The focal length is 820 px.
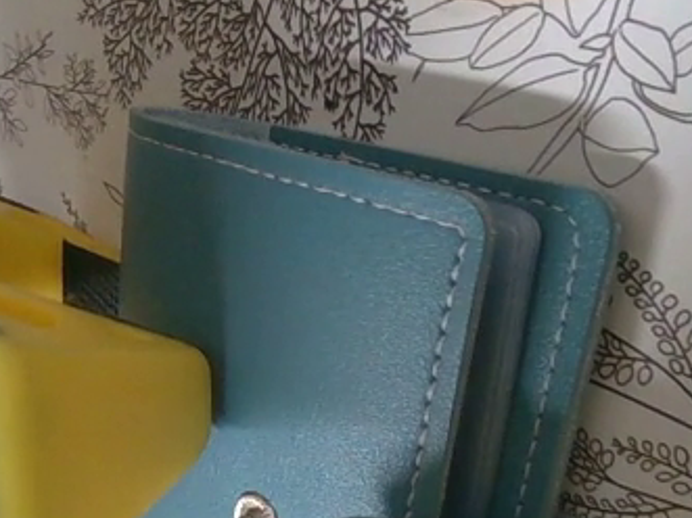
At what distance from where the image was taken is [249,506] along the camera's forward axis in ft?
0.381

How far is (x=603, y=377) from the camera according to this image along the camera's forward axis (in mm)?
100

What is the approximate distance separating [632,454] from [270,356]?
0.156 ft

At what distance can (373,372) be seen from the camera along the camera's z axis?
0.099m

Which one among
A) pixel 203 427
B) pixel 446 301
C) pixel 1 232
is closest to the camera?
pixel 446 301

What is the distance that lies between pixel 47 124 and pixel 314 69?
0.077 metres

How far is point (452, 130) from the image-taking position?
0.110 metres

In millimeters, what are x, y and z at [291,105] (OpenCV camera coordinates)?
(-8, -23, 128)

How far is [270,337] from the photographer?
10.9 centimetres

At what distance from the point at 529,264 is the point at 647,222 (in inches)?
0.56

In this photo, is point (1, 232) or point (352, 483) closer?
point (352, 483)

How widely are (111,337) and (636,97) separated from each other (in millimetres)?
68

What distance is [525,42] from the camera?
0.336 ft

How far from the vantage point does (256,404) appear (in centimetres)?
11.3

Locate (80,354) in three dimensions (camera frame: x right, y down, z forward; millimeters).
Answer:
(-30, 11, 89)

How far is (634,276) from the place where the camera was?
3.79 inches

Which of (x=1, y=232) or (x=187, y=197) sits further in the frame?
(x=1, y=232)
